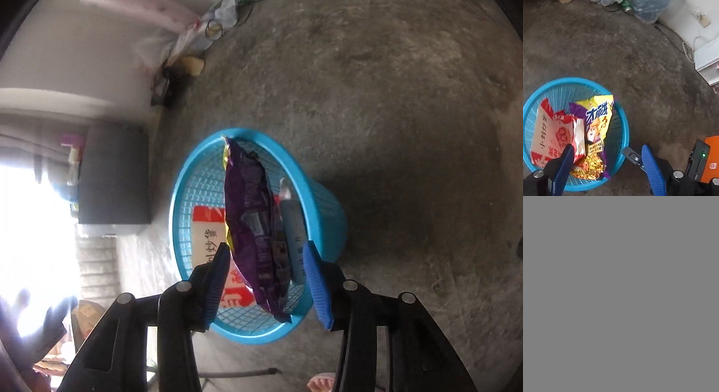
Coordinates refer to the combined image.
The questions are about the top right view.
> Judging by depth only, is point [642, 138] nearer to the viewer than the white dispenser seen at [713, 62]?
Yes.
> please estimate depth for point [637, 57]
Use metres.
Looks like 0.747 metres.
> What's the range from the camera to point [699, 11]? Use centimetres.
86.5 centimetres from the camera.
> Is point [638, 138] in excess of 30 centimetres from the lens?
Yes.
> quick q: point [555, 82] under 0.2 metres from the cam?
No.
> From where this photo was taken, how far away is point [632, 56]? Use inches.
28.7 inches from the camera.
